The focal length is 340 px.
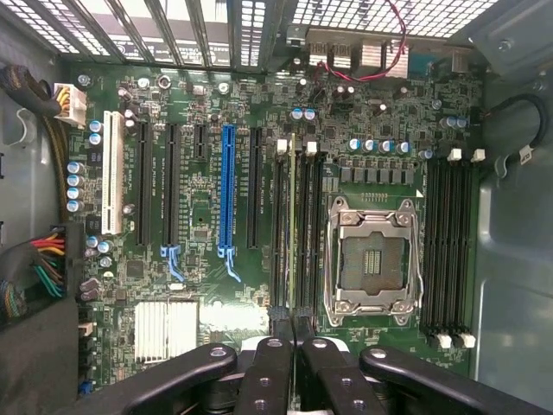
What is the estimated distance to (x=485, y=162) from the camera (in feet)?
0.916

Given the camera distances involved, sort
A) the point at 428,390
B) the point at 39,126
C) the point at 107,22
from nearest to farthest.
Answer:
1. the point at 428,390
2. the point at 107,22
3. the point at 39,126

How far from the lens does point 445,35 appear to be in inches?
9.13

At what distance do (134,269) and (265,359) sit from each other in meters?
0.187

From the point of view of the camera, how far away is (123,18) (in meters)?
0.188

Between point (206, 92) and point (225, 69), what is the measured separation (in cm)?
2.2

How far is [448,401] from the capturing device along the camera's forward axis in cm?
8.2

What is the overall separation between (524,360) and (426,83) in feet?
0.721

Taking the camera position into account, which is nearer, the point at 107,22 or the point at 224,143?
the point at 107,22

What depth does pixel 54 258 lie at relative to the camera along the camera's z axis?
22.3 centimetres

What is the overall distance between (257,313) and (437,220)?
0.164 metres

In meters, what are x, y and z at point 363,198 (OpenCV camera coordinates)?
(0.070, -0.010, 0.272)

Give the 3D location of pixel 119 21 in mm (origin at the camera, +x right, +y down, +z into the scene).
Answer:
(-88, -107, 190)

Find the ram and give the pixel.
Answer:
[292,216]

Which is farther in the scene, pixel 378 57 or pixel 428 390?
pixel 378 57

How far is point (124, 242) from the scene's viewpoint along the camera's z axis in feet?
0.831

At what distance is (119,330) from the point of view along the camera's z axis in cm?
25.5

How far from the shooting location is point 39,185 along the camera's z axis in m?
0.225
